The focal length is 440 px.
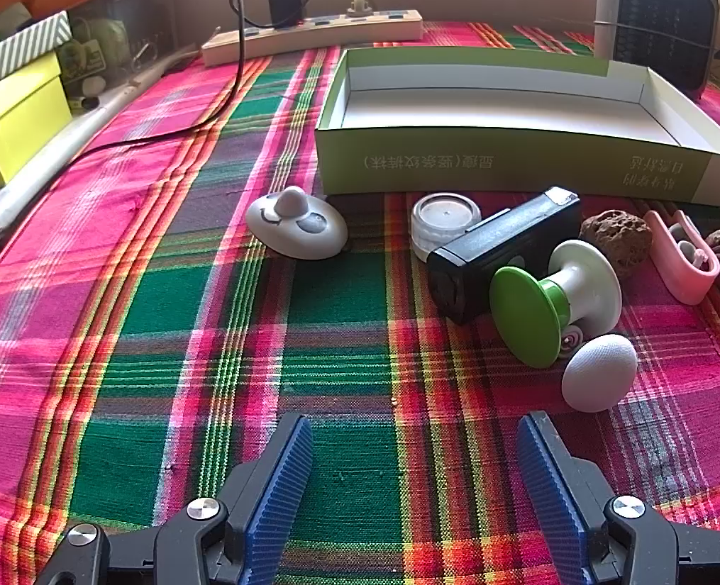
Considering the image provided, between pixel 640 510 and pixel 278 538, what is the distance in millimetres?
74

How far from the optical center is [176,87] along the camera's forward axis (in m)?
0.399

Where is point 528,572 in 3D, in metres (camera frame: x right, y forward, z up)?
(0.041, 0.089, -0.072)

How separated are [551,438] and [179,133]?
30.8 centimetres

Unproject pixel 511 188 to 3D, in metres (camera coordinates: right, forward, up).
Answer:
(0.072, 0.197, 0.051)

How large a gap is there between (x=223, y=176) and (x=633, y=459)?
0.238 meters

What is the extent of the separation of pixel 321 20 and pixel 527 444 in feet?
1.660

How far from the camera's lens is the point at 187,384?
0.142 m

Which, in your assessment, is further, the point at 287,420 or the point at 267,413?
the point at 267,413

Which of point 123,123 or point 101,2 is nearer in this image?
point 123,123

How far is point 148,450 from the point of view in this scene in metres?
0.125

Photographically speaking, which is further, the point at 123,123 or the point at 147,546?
the point at 123,123

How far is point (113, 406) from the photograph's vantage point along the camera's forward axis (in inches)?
5.42

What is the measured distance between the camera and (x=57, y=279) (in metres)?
0.193

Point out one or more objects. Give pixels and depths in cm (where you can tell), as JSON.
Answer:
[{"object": "clear jar", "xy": [446, 223]}, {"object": "white disc toy", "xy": [296, 223], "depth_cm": 16.4}, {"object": "black case", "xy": [501, 250], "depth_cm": 13.7}, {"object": "power strip", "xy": [313, 31], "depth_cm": 41.9}]

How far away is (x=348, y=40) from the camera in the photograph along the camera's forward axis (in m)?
0.427

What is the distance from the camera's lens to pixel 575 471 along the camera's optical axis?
79 mm

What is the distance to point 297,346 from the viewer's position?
0.149 m
